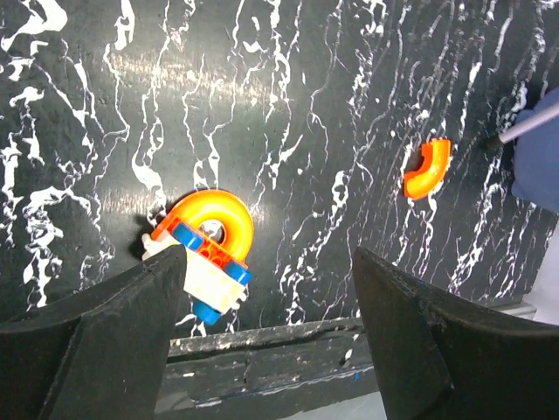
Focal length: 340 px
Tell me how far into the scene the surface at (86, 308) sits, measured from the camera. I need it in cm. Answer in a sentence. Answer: Its depth is about 7.8 centimetres.
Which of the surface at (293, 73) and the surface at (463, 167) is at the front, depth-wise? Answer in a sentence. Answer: The surface at (293, 73) is closer.
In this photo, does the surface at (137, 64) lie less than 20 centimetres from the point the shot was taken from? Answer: No
